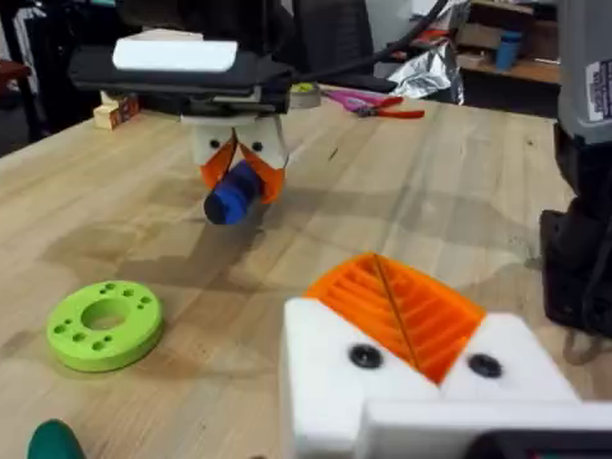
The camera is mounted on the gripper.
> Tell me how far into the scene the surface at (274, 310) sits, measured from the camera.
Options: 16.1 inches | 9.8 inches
16.1 inches
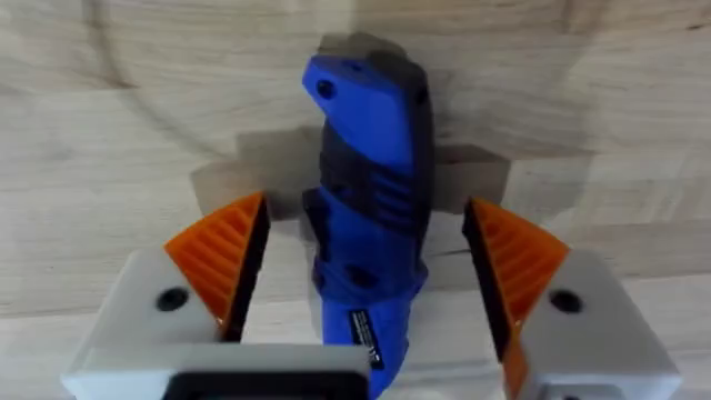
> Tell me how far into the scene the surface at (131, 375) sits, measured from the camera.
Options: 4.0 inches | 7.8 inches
4.0 inches
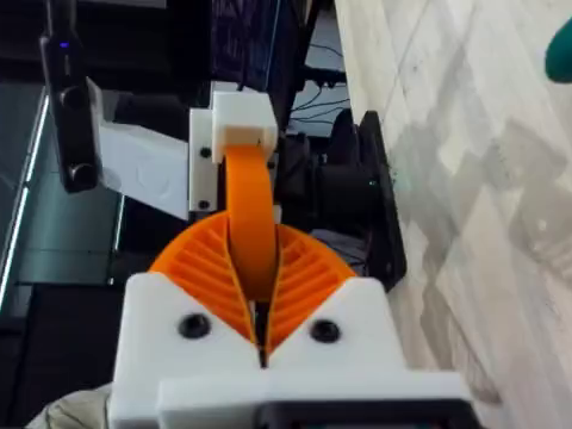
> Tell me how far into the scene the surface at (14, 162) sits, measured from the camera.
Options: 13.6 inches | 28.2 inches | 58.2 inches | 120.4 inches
120.4 inches
